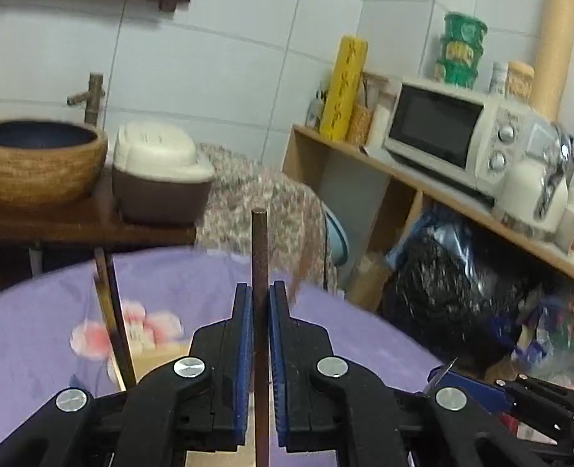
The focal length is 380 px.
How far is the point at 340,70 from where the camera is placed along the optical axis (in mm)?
1190

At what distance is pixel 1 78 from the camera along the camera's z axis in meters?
0.823

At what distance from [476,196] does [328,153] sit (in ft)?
2.385

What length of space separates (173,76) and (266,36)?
356 mm

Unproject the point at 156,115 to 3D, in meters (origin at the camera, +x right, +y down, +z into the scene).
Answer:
(-0.421, -0.378, 1.140)

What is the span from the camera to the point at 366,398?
2.78 inches

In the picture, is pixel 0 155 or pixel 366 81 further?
pixel 366 81

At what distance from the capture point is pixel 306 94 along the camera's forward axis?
4.527ft

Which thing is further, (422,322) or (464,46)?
(464,46)

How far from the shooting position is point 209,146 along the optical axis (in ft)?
3.978

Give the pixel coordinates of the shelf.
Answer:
(421, 176)

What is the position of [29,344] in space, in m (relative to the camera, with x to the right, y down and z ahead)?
(-0.326, 0.153, 0.395)

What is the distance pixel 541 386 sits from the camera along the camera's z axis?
0.200 metres

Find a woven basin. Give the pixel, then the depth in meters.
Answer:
[34,160], 0.639 meters

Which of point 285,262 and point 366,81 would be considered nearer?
point 285,262

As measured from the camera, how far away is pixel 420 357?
0.598 m

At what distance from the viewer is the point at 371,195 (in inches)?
52.58

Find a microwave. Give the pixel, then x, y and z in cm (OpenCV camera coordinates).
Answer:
(443,132), at (43.8, -26.8, 96.7)

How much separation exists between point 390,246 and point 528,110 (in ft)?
2.226

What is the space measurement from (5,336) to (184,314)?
271mm
